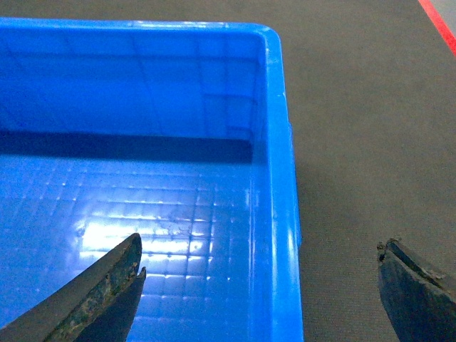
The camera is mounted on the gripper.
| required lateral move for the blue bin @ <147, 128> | left |
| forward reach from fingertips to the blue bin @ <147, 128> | 29.7 centimetres |
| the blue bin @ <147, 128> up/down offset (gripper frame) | down: 7.1 centimetres |
